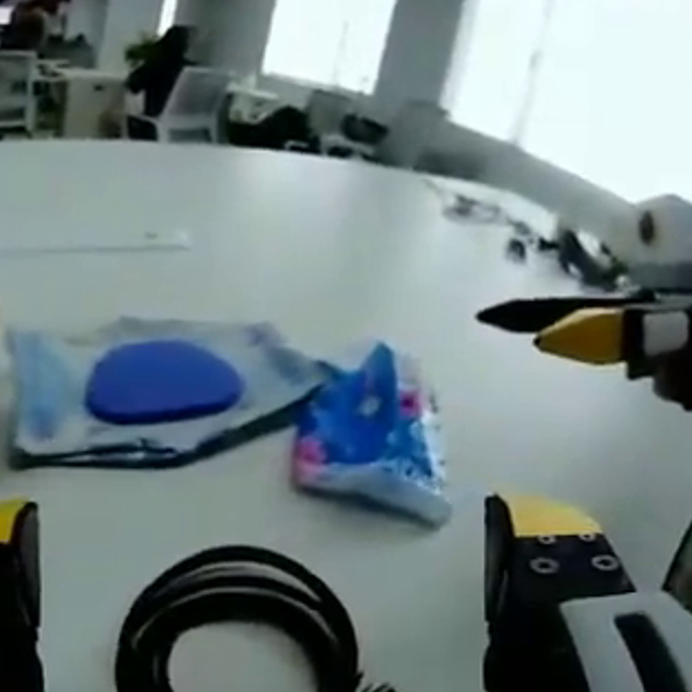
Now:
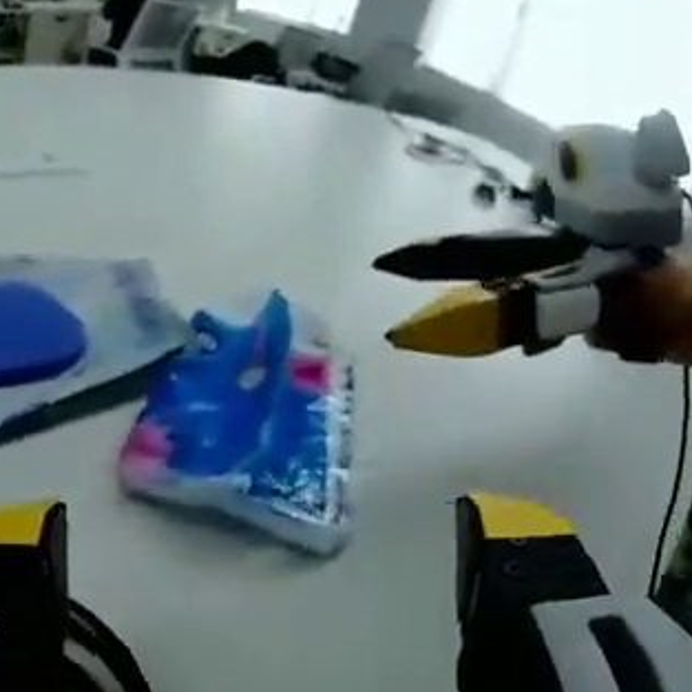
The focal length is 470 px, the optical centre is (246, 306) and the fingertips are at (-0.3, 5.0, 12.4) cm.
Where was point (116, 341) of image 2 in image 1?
[266, 384]
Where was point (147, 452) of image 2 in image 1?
[309, 459]
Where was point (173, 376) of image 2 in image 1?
[313, 408]
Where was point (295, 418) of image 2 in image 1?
[405, 433]
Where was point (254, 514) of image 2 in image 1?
[391, 495]
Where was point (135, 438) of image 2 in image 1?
[299, 451]
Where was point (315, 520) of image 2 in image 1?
[430, 496]
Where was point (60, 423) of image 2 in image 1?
[233, 445]
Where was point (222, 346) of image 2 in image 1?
[340, 386]
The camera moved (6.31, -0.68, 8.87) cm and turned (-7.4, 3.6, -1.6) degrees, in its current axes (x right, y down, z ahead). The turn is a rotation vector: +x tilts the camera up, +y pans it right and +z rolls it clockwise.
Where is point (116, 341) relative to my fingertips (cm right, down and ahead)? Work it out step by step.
Match in image 1: (266, 384)
Lens distortion: small
Corrected for the turn = (266, 384) rotated by (7.4, -3.6, 1.6) degrees = (235, 323)
Parallax in x = 235 − 116 = 119 px
Pixels from centre = 235 − 246 = -11 px
Depth = (focal length × move right − pixels from centre × move ahead) / parallax = (470 × 6.31 − (-11) × 8.87) / 119 = (2965.7 − (-97.57)) / 119 = 3063.27 / 119 = 25.7 cm
Right of the camera ≈ -7.4 cm
Down from the camera ≈ 2.0 cm
From the fingertips = (right, down, depth) − fingertips = (-7.4, 2.0, 25.7) − (-0.3, 5.0, 12.4) = (-7.1, -3.0, 13.3) cm
Between the fingers? no
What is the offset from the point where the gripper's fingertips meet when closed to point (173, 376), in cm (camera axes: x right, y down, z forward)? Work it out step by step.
Match in image 1: (313, 408)
Lens distortion: small
Corrected for the turn = (313, 408) rotated by (7.4, -3.6, 1.6) degrees = (280, 347)
Parallax in x = 280 − 173 = 107 px
Pixels from centre = 280 − 246 = 34 px
Depth = (focal length × move right − pixels from centre × move ahead) / parallax = (470 × 6.31 − 34 × 8.87) / 107 = (2965.7 − 301.58) / 107 = 2664.12 / 107 = 24.9 cm
Right of the camera = (x − centre x) × depth / focal length = (173 − 246) × 24.9 / 470 = -3.9 cm
Down from the camera = (y − centre y) × depth / focal length = (376 − 306) × 24.9 / 470 = 3.7 cm
From the fingertips = (right, down, depth) − fingertips = (-3.9, 3.7, 24.9) − (-0.3, 5.0, 12.4) = (-3.6, -1.3, 12.5) cm
Between the fingers? no
